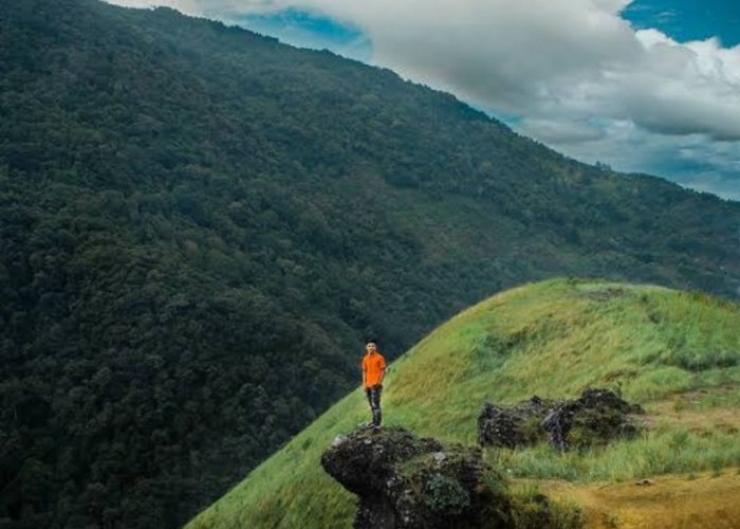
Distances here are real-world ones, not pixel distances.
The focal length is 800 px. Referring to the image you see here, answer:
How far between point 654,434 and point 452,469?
207 inches

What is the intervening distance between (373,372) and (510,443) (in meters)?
3.11

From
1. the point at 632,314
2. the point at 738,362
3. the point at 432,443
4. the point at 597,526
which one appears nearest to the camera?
the point at 597,526

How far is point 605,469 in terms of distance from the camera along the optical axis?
11992 mm

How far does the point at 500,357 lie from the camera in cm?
3092

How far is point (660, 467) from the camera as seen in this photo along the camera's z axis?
38.2ft

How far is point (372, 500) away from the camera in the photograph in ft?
40.7

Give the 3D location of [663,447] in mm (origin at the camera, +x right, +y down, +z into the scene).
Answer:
(4614, 2868, 12578)

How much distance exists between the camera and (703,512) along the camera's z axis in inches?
361

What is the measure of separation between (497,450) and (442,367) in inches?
684

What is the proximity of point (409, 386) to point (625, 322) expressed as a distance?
9.85 meters

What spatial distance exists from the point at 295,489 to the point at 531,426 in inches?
569

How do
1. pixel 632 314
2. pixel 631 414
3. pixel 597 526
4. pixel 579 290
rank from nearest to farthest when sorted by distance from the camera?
pixel 597 526 → pixel 631 414 → pixel 632 314 → pixel 579 290

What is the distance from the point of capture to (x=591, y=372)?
77.2 ft

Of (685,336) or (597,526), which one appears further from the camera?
(685,336)

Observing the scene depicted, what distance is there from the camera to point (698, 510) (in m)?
9.24

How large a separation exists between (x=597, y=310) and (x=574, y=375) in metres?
5.76

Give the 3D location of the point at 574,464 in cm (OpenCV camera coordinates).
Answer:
(325, 318, 1270)

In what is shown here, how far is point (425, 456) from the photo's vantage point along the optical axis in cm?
1133

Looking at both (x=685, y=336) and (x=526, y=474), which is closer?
(x=526, y=474)

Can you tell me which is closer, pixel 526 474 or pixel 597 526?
pixel 597 526

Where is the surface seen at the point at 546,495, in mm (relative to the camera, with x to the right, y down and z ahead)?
(2282, 2995, 10367)

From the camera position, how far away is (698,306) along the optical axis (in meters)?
26.2
